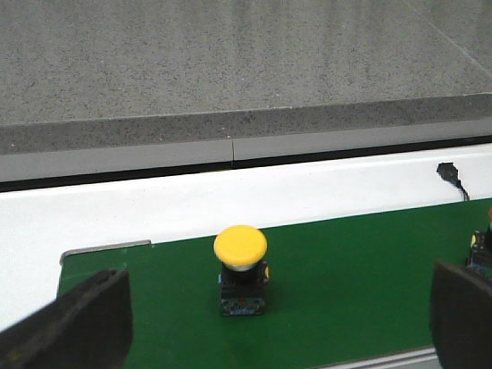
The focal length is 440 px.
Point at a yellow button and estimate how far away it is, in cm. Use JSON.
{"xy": [240, 246], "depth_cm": 32.4}
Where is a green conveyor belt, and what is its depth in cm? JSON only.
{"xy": [349, 288], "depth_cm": 38.2}
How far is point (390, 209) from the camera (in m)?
0.550
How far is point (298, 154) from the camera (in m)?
0.623
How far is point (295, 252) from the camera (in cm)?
40.9
